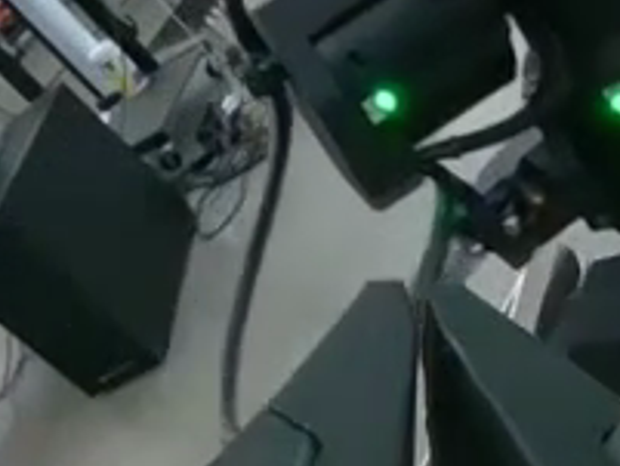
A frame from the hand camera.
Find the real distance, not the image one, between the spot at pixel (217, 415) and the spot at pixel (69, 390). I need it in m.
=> approximately 0.66 m
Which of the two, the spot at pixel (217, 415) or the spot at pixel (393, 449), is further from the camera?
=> the spot at pixel (217, 415)
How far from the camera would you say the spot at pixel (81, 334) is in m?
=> approximately 2.44 m
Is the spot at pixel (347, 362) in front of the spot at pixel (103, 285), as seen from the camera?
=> yep
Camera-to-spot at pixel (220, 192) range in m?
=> approximately 2.93 m
